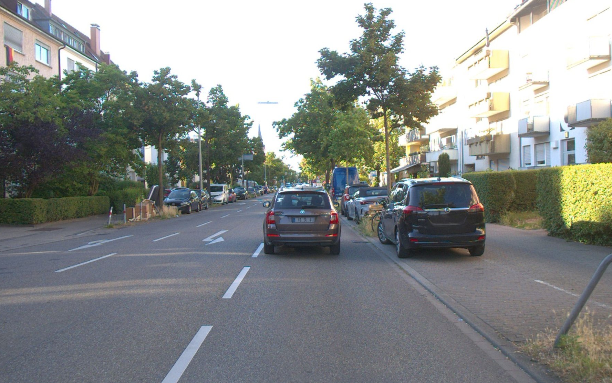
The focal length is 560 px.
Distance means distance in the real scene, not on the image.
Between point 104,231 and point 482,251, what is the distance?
52.6 ft

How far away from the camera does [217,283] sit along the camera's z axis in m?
8.68

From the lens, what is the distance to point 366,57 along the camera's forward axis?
17.5 m

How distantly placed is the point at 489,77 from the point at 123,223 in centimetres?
2852

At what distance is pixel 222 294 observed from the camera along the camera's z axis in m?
7.84

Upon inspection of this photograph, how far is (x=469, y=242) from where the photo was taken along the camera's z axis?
437 inches

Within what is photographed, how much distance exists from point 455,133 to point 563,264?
1679 inches

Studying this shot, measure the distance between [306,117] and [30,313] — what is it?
44.6 metres

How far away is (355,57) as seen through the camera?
17.8m

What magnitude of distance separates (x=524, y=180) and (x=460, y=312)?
1678 cm

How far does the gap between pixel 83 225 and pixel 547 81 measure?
26.0m

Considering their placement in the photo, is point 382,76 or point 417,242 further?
point 382,76

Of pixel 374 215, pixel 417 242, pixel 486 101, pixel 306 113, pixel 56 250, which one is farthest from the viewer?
pixel 306 113

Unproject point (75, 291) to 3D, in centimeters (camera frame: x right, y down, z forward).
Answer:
(-335, 138, 816)

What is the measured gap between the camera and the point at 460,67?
49.1 m

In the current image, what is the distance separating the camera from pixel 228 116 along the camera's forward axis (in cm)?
4953

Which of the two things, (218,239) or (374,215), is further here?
(374,215)

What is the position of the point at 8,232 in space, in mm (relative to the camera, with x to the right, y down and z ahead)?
(-11277, 1474, 21304)

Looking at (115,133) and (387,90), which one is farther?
(115,133)

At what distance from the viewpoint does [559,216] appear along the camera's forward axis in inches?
556

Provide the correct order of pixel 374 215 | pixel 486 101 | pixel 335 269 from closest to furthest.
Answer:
pixel 335 269 → pixel 374 215 → pixel 486 101

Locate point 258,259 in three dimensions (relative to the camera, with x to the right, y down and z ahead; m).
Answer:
(-0.98, 1.34, 11.46)

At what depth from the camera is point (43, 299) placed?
7.70m
